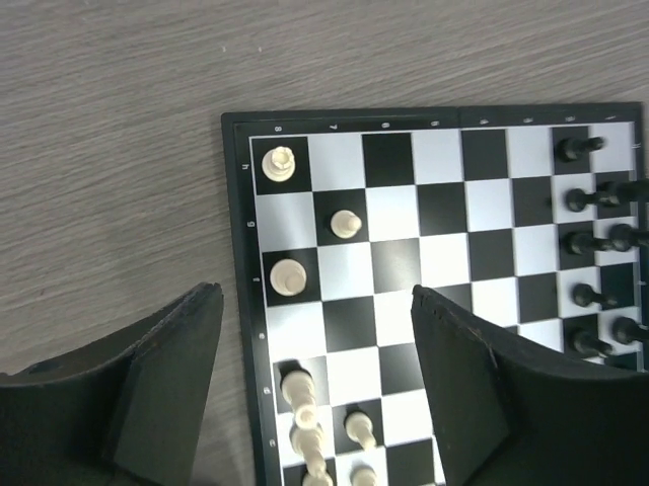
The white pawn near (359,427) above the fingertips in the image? no
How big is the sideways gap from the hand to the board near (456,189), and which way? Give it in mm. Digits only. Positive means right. +85
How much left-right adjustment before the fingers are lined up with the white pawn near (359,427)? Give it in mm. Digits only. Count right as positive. +23
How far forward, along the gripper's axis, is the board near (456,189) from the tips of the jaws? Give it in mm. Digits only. 100
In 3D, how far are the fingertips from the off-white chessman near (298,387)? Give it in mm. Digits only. 93
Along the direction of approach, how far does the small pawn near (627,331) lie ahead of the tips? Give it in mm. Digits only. 42
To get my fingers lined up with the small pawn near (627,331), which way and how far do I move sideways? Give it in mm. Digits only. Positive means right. +208
